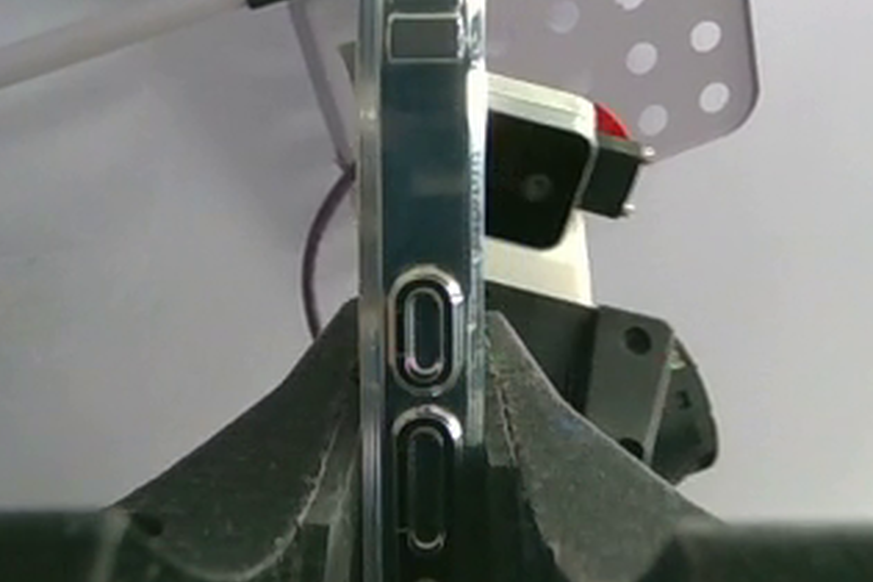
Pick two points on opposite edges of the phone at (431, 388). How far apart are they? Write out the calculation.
Actual span ~ 1.0 cm
Opposite edges: (361, 388), (480, 388)
Apparent span = 480 - 361 = 119 px
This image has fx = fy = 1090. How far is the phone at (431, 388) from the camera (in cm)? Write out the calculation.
Depth = focal length * actual span / apparent span = 1090 * 1.0 / 119 = 9.2 cm
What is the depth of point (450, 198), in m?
0.092
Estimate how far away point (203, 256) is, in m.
0.737
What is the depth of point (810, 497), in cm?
87.0
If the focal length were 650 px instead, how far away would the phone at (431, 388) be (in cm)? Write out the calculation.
Depth = focal length * actual span / apparent span = 650 * 1.0 / 119 = 5.5 cm
